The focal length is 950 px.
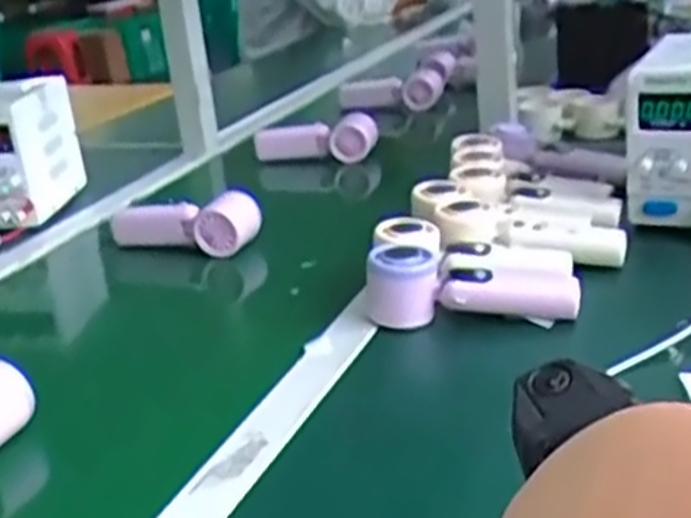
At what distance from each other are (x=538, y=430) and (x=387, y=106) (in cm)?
143.8

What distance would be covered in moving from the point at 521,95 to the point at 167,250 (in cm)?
52.8

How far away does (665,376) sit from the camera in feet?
2.203

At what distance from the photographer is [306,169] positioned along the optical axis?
1363 mm

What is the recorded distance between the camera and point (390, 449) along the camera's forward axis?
684 mm

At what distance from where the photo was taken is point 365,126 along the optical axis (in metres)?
1.273

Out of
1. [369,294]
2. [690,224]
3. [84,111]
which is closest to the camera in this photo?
[369,294]

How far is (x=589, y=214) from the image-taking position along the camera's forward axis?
0.890 metres

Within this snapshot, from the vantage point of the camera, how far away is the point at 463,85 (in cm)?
172.9

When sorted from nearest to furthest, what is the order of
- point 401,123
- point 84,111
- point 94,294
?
point 94,294, point 401,123, point 84,111

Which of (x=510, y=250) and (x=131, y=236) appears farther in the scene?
(x=131, y=236)

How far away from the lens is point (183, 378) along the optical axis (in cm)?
124.9

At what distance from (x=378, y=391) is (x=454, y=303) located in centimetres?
10.3

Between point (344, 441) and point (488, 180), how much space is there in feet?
1.191

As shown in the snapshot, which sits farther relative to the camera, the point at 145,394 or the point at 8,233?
the point at 145,394

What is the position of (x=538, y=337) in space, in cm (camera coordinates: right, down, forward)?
(15.3, 6.2, 76.2)

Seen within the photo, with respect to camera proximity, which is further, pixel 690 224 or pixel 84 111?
pixel 84 111

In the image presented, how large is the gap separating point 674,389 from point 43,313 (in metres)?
0.771

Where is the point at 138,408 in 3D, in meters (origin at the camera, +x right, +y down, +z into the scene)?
(-0.287, 0.208, 1.297)

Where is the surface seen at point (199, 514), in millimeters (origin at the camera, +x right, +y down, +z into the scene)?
(-88, 154, 568)

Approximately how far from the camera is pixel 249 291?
3.484 ft

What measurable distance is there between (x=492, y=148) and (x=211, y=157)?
498 mm

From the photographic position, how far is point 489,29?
1289 mm
